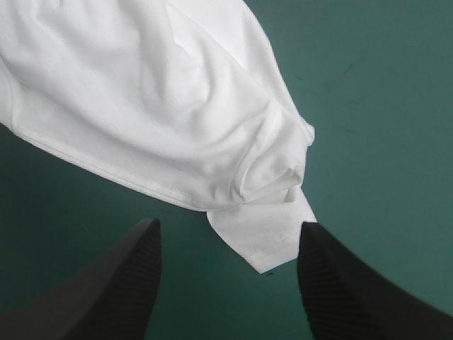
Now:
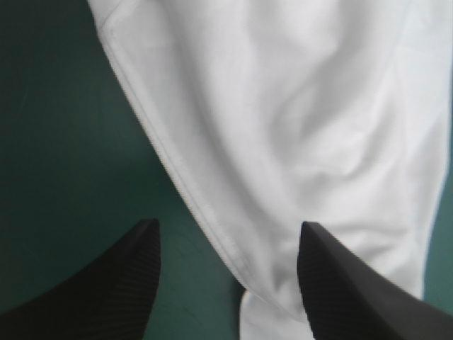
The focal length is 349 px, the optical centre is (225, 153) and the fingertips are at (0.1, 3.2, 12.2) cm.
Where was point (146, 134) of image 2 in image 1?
[82, 168]
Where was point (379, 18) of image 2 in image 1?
out of view
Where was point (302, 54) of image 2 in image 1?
[125, 52]
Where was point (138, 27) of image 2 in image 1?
[30, 113]
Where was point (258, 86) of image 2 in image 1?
[118, 90]
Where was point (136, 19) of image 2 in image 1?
[28, 109]
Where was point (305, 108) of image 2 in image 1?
[151, 81]
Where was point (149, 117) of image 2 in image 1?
[76, 157]
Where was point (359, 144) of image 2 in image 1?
[201, 76]
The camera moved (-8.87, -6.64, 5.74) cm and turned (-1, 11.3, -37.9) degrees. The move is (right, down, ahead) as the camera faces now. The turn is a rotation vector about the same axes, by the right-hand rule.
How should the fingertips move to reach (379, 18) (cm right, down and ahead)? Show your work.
Same point in image 1: out of view, so can't triangulate
Estimated depth ≈ 18.7 cm
Right of the camera ≈ 8.1 cm
Down from the camera ≈ -7.2 cm
Offset = (right, down, depth) - fingertips = (8.1, -7.2, 18.7) - (0.1, 3.2, 12.2) = (8.0, -10.4, 6.5) cm
Would closing now pinch that exact spot? no
